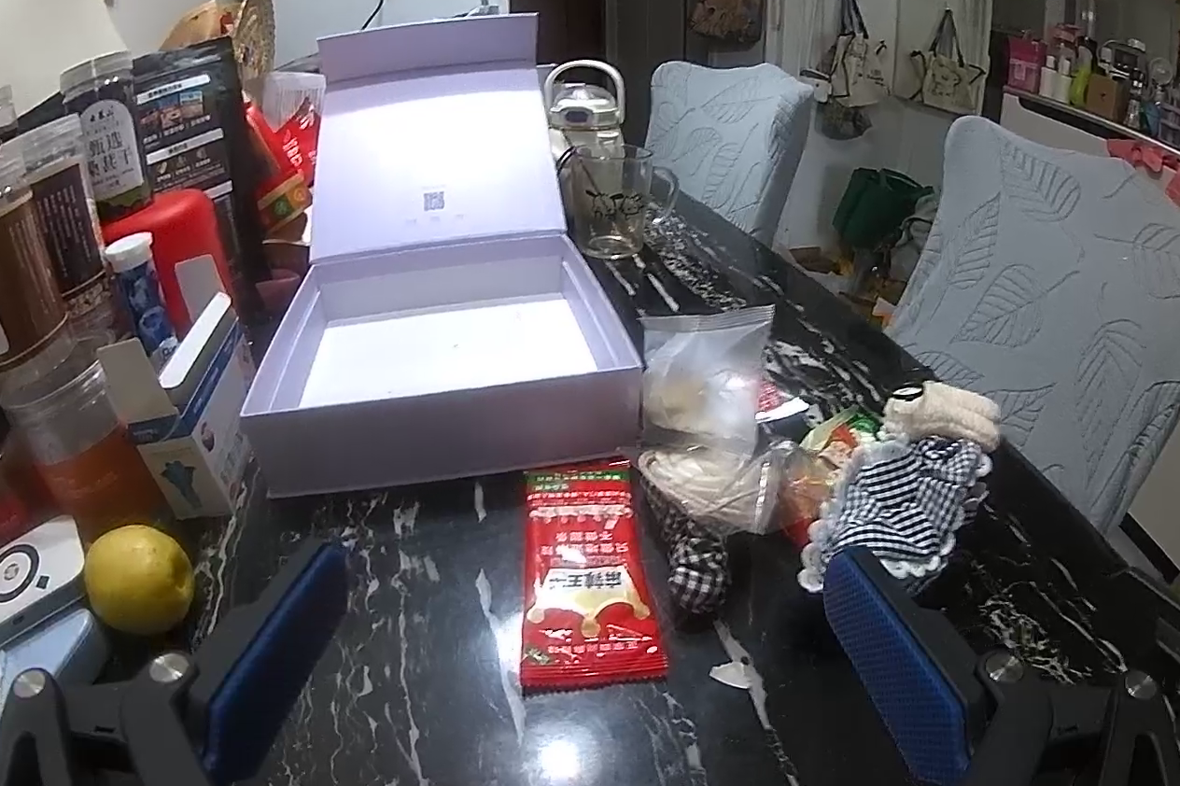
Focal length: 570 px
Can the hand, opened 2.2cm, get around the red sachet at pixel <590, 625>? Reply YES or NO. NO
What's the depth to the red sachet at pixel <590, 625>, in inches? 9.0
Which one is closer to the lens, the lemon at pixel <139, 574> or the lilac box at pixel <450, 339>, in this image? lemon
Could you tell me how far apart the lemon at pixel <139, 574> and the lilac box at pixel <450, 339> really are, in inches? 11.7
